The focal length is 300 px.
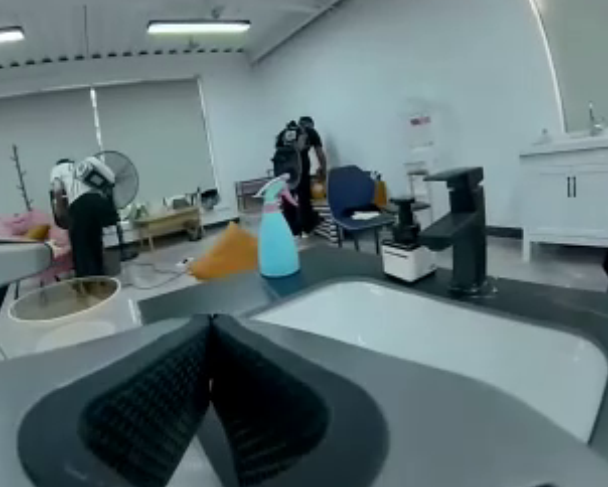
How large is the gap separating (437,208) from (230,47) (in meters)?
3.829

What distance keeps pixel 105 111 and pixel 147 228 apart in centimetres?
188.0

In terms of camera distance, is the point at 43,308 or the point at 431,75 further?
the point at 431,75

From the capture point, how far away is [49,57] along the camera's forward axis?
8.510 ft

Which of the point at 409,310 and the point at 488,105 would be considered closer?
the point at 409,310

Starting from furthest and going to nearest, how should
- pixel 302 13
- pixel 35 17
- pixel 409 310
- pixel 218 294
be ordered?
pixel 302 13
pixel 35 17
pixel 218 294
pixel 409 310

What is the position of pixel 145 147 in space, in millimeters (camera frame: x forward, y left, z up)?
(3934, 2313, 1374)

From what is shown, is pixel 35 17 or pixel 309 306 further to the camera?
pixel 35 17

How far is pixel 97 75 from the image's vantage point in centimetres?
320.0

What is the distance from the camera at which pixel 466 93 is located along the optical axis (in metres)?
2.514

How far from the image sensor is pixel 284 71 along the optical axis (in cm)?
413.6

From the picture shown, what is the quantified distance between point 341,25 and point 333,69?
55.4 cm

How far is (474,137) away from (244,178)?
341.1cm

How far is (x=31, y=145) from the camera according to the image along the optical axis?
2.978 metres

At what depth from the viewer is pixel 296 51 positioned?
3801 mm

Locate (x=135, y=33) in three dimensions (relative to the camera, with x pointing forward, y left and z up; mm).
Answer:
(2804, 2007, 2622)

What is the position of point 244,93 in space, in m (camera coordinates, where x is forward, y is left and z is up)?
(4.559, 0.893, 2.458)

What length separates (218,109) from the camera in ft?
14.372

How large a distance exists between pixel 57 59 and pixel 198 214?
10.292 feet

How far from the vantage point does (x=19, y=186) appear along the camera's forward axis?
9.895 ft

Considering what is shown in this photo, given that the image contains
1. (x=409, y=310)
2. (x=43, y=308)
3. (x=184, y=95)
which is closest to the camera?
(x=409, y=310)

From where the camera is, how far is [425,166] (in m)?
2.837

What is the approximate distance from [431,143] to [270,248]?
8.799ft
